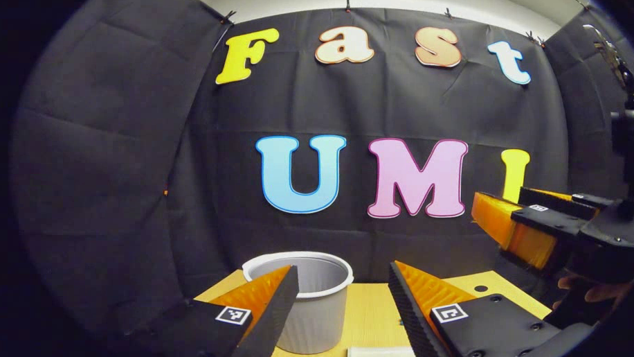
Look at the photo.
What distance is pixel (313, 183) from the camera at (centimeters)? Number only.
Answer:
70.1
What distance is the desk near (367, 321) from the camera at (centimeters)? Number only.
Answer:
49.2
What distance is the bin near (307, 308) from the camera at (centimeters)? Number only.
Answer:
32.9
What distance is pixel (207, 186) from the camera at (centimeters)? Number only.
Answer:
82.1
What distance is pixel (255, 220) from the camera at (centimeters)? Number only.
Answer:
76.2
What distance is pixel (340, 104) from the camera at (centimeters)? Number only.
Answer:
68.4
